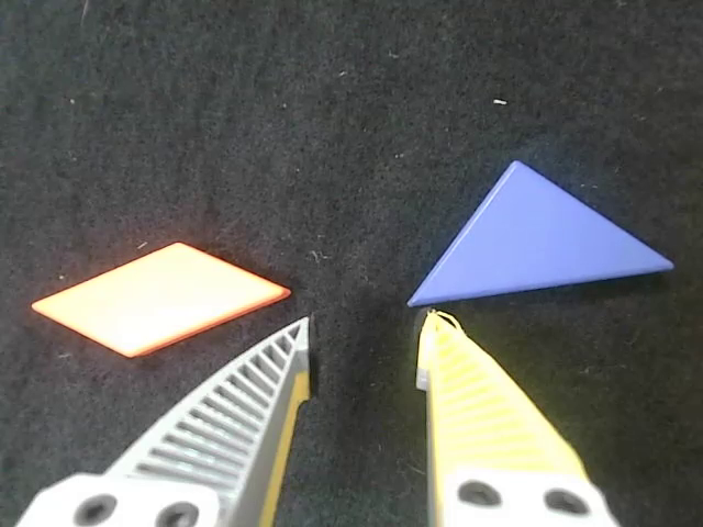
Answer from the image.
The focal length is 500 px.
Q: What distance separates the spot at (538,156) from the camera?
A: 14.1 cm
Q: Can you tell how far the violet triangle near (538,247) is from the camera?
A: 12.9 cm
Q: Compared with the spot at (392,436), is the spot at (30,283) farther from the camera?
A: Yes
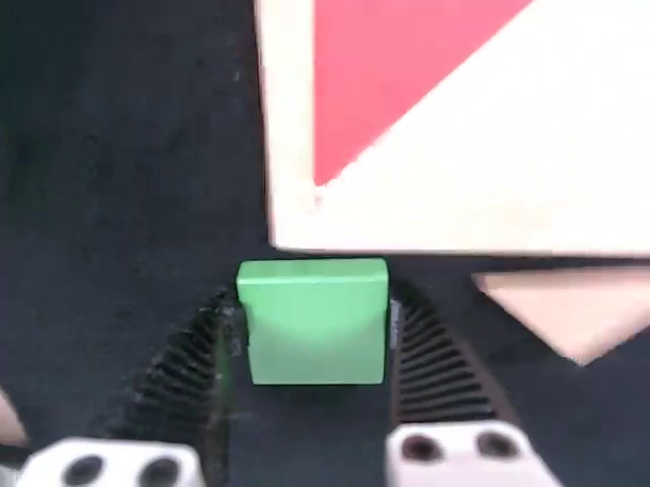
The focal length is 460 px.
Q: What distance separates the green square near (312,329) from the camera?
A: 12.3 cm
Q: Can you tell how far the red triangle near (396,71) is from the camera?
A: 9.3 cm
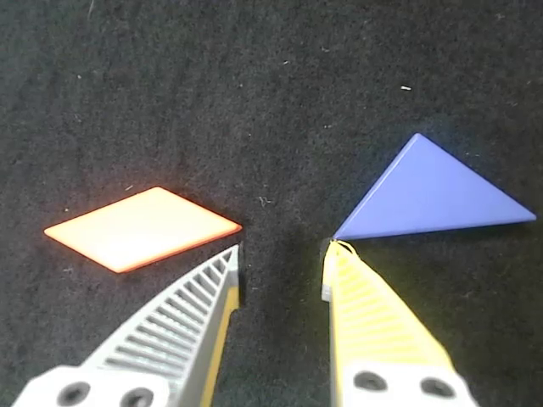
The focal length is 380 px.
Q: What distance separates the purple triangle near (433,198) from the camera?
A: 13.1 cm
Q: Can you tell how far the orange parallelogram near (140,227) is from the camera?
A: 15.4 cm
